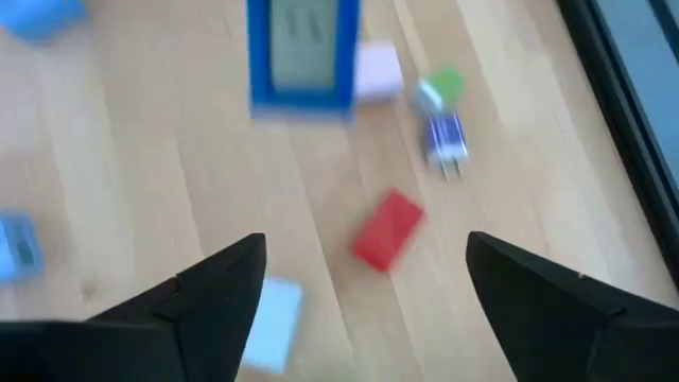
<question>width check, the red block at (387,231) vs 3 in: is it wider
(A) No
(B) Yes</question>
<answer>A</answer>
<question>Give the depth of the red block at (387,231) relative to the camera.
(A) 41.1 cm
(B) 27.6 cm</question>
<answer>B</answer>
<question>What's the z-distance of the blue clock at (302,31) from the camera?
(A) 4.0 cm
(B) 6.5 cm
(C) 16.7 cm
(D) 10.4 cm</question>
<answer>D</answer>
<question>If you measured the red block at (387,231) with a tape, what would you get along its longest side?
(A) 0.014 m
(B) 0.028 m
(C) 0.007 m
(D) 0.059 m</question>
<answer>D</answer>
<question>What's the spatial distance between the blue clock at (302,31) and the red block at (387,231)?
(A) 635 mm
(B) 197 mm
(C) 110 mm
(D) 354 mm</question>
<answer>B</answer>
